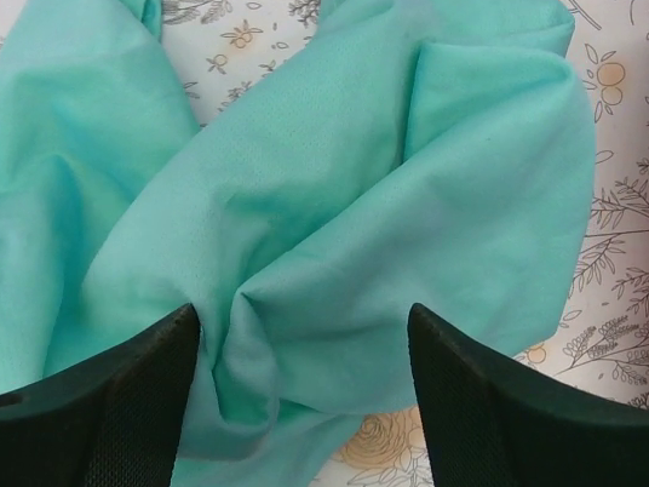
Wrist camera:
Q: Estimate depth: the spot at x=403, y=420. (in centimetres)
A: ~23.2 cm.
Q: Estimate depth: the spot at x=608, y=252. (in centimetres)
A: ~22.9 cm.
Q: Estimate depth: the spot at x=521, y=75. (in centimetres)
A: ~16.9 cm.
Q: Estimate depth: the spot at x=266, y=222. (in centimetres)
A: ~15.7 cm.
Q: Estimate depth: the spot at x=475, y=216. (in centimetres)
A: ~17.0 cm.
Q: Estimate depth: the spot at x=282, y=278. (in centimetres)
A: ~14.3 cm.
